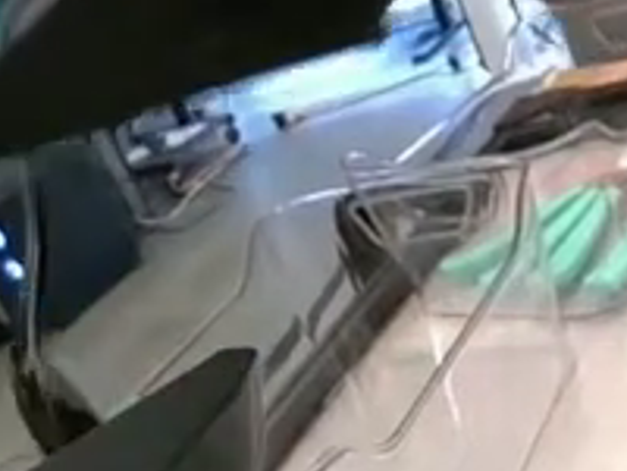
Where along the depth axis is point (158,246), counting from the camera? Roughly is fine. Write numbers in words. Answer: Three hundred seventy-two centimetres
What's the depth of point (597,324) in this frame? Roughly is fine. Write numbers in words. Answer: Fifty-two centimetres
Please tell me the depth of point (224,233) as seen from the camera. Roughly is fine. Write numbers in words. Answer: Three hundred fifty-four centimetres
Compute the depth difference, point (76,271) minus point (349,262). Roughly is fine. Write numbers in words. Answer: Two hundred seventy-five centimetres
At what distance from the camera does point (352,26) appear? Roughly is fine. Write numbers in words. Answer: Nineteen centimetres
